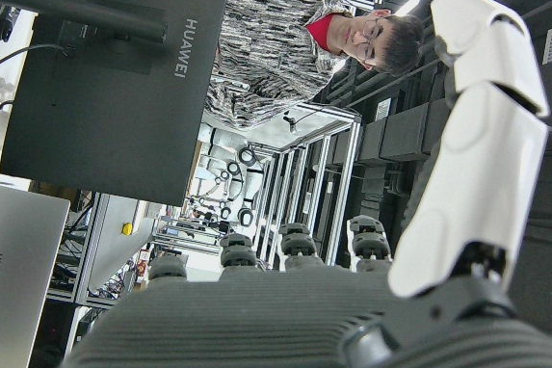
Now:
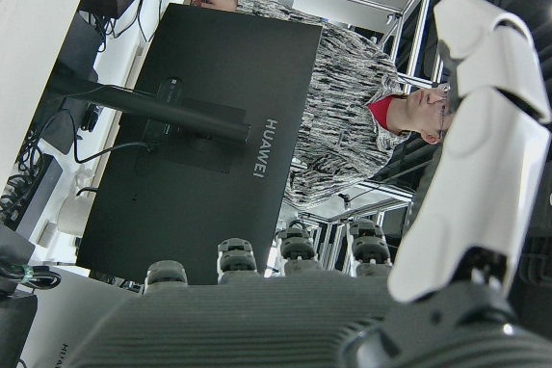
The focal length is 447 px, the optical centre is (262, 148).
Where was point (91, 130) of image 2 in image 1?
[5, 40]
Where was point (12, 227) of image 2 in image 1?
out of view
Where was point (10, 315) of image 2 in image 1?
out of view
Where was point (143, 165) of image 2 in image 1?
[60, 70]
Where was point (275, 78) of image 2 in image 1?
out of view
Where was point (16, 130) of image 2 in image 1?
out of view
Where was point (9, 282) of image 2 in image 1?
out of view
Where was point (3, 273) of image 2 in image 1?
out of view
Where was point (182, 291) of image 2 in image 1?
on the gripper
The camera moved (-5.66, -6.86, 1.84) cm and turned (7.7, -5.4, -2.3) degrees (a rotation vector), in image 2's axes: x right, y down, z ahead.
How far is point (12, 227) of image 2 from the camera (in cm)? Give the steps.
In image 1: out of view, so can't triangulate
Estimated depth ≈ 69.4 cm
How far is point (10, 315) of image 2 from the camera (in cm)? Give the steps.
In image 1: out of view, so can't triangulate
Estimated depth ≈ 67.5 cm
